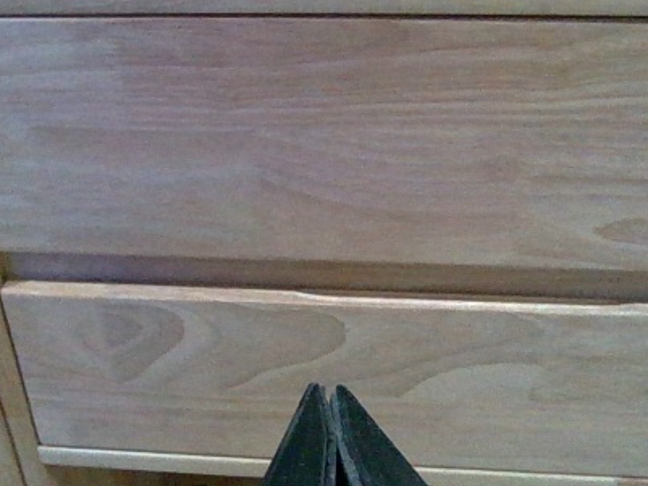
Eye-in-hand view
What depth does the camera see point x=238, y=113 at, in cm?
31.8 cm from the camera.
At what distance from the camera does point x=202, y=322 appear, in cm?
The camera is 38.3 cm from point x=202, y=322.
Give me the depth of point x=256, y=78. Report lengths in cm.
Roughly 30.9 cm.
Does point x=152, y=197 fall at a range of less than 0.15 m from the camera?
No
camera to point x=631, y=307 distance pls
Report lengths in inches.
The camera is 15.0 in from point x=631, y=307.
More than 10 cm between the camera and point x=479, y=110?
Yes
